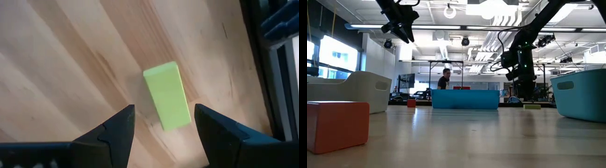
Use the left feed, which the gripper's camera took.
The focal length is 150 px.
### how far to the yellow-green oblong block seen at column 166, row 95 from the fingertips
About 29 millimeters

